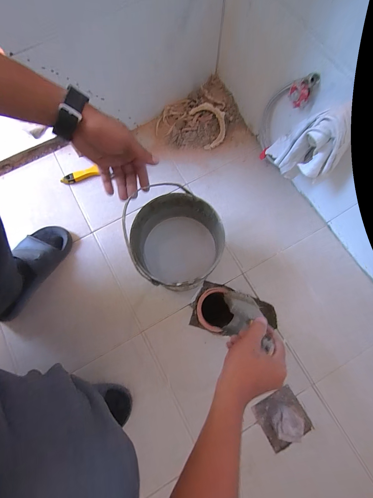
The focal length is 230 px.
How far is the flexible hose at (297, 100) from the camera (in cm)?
56.1
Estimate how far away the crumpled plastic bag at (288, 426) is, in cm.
49.7
